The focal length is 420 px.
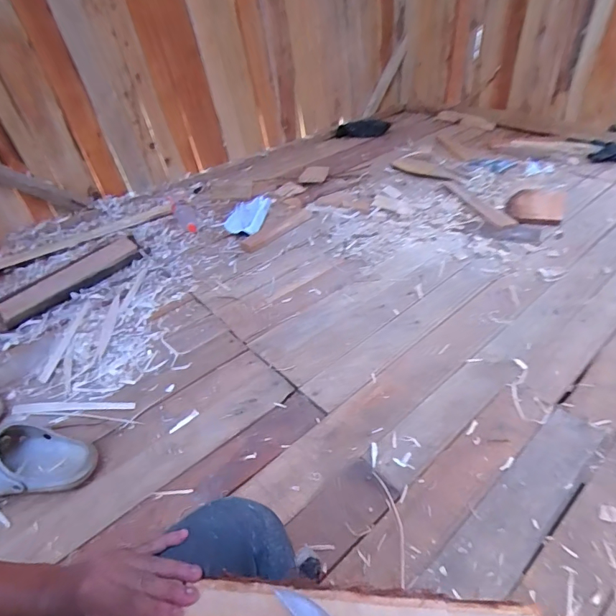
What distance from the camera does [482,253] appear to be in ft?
3.904

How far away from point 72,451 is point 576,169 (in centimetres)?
176.4

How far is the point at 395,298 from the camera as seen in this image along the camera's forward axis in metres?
1.083

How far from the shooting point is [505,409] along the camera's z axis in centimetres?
79.9

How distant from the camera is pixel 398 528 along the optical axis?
650 millimetres

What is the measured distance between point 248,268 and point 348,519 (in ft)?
2.475

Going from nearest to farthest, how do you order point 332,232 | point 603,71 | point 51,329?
point 51,329
point 332,232
point 603,71

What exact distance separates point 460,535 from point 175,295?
858mm

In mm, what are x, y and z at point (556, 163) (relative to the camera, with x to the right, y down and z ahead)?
(929, -540, 1585)

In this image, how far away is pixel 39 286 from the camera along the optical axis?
1163 millimetres

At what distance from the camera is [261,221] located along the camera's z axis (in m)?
1.426

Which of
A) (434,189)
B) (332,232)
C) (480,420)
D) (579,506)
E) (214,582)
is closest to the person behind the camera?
(214,582)

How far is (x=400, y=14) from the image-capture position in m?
2.069

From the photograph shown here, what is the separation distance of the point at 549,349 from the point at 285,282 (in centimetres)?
65.6

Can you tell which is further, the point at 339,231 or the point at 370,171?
the point at 370,171

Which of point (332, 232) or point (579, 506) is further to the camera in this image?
point (332, 232)

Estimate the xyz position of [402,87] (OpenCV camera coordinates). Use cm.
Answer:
(48.9, -114.3, 219.8)

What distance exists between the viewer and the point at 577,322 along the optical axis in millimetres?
962

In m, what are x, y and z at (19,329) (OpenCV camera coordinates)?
(-0.716, 0.054, 1.051)

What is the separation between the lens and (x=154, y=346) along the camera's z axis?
0.999 metres

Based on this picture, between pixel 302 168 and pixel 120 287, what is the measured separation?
0.931 meters

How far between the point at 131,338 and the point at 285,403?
0.428 metres
